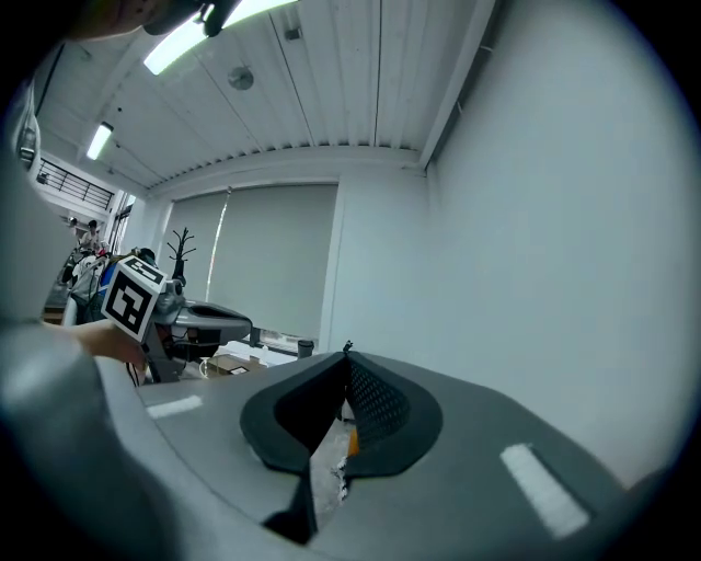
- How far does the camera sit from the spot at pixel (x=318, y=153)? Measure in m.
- 1.769 m
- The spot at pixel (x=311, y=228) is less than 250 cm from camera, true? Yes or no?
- Yes
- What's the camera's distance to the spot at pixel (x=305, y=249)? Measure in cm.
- 192.0 cm
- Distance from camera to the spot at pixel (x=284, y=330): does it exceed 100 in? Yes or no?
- No
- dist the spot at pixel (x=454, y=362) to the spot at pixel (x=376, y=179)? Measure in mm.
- 1977 mm
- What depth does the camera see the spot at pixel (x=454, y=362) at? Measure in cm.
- 102.1 cm
